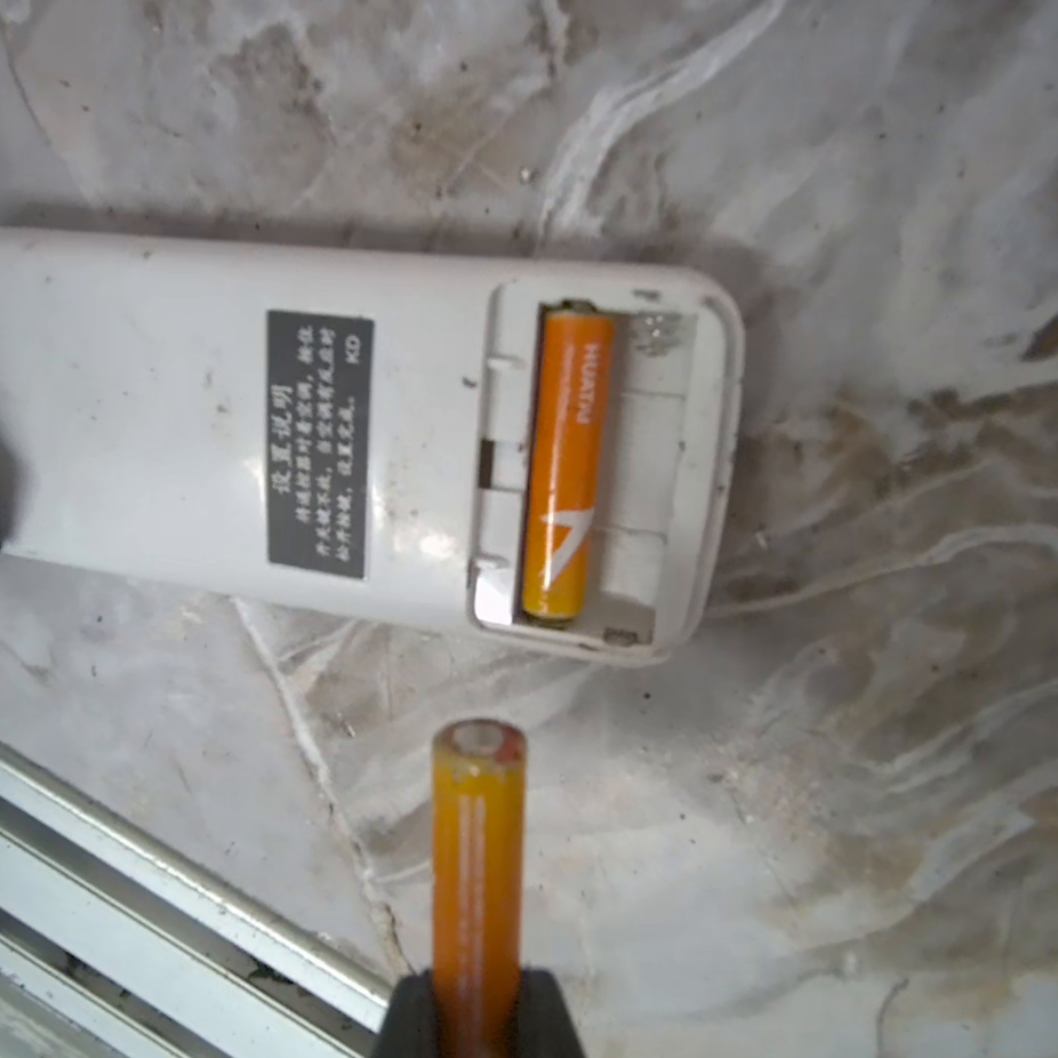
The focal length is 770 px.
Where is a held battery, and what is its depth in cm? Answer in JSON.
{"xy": [478, 847], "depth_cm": 8.0}
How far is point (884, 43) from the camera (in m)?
0.104
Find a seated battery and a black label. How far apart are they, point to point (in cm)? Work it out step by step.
Seated battery: pixel (563, 464), depth: about 10.9 cm
Black label: pixel (318, 447), depth: about 11.8 cm
Offset in the image plane: about 3.7 cm
Depth offset = 11.8 - 10.9 = 0.9 cm
Total distance = sqrt(offset in the image plane^2 + depth offset^2) = sqrt(3.7^2 + 0.9^2) = 3.8 cm
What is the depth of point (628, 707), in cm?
13.7
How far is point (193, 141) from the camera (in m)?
0.130
